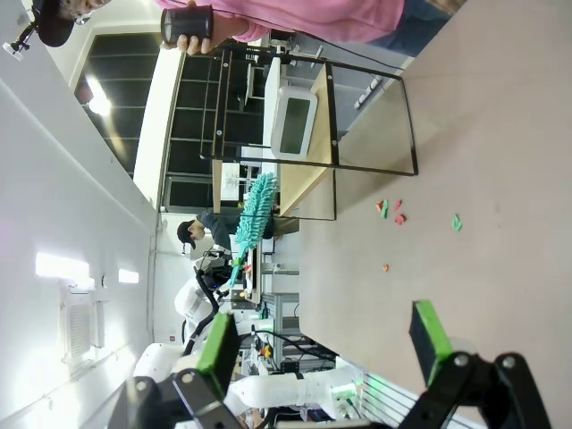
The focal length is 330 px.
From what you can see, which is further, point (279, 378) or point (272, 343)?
point (272, 343)

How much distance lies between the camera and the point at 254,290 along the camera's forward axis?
95.46 inches

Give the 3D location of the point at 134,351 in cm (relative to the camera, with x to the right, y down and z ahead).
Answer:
(-215.4, 187.5, 423.7)

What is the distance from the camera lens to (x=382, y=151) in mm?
651

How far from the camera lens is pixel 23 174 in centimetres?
179.3

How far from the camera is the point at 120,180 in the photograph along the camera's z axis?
12.741 ft

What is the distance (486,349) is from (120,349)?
4.332 metres

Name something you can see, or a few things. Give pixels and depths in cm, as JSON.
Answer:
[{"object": "shelf", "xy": [314, 90], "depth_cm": 58.2}]

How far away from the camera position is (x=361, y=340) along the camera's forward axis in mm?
684

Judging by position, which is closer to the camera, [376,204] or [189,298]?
[376,204]

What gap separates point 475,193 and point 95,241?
3.575 metres

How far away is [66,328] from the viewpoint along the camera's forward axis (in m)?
2.378

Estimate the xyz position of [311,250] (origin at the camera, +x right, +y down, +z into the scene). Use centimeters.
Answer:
(10.6, 8.9, 110.7)

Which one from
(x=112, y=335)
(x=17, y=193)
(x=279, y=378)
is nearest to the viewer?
(x=279, y=378)

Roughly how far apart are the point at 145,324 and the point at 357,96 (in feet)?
15.115

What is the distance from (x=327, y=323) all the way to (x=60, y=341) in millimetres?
2542

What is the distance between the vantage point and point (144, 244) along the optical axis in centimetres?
497.1

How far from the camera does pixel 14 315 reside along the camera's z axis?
163.0 centimetres
